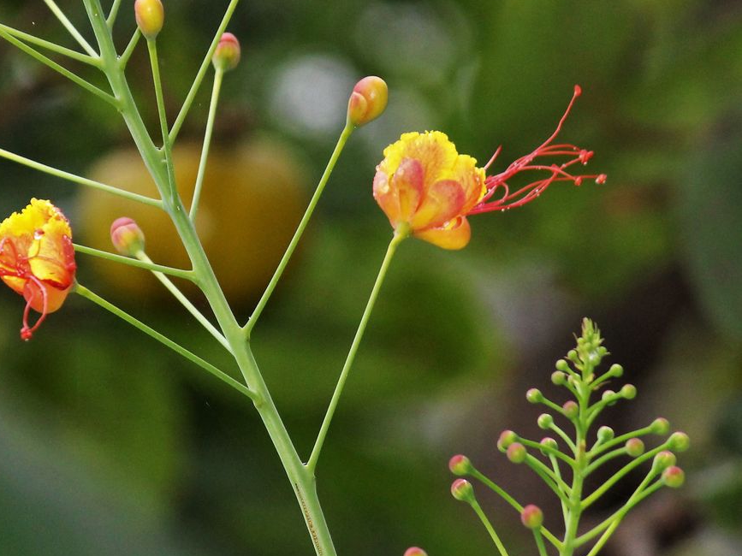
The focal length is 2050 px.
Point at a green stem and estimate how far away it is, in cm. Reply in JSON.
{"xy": [352, 352], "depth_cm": 58.0}
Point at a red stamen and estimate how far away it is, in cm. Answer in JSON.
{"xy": [528, 162], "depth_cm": 71.5}
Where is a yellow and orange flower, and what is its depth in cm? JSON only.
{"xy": [463, 185], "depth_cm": 61.4}
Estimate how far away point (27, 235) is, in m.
0.600
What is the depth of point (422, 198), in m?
0.611
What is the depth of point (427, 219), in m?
0.610
